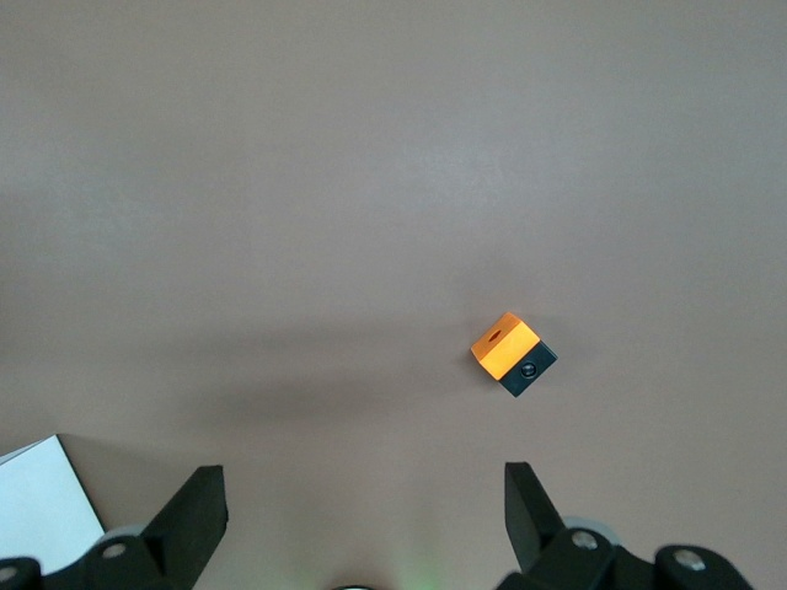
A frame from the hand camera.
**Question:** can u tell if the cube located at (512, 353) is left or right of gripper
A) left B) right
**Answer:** B

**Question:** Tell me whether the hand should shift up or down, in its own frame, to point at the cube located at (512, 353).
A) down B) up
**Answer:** A

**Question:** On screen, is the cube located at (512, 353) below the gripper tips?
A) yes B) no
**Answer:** B

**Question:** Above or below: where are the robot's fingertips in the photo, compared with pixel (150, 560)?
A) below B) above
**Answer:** B

